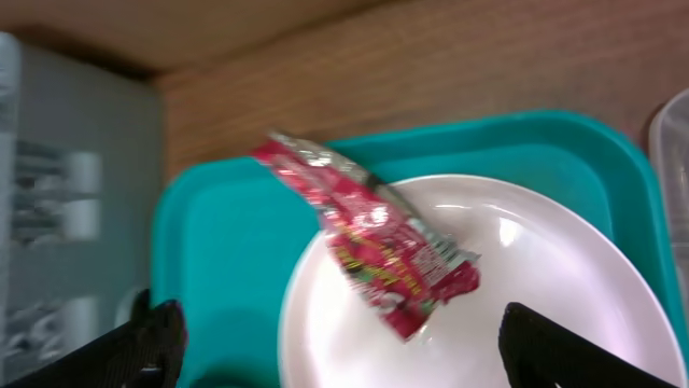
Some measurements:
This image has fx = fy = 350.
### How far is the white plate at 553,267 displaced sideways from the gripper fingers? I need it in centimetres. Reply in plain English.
The left/right gap between the gripper fingers and the white plate at 553,267 measures 10.7 centimetres to the right.

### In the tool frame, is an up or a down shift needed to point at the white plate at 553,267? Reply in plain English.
For pointing at the white plate at 553,267, the required vertical shift in the gripper frame is down.

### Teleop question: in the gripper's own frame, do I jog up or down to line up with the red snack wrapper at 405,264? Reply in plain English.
For pointing at the red snack wrapper at 405,264, the required vertical shift in the gripper's frame is down.

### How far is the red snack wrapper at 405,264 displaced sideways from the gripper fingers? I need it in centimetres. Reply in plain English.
The left/right gap between the gripper fingers and the red snack wrapper at 405,264 measures 3.2 centimetres to the right.

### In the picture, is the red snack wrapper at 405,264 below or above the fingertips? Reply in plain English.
The red snack wrapper at 405,264 appears above the fingertips in the picture.

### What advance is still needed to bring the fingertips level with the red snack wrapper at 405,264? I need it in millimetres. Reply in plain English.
Depth-wise, along the approach, the red snack wrapper at 405,264 lies in front of the fingers by 77 millimetres.

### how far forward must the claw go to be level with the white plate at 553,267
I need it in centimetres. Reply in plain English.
Measured along the approach axis, the fingertips are short of the white plate at 553,267 by 7.3 centimetres.

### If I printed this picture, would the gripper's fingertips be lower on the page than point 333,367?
No.

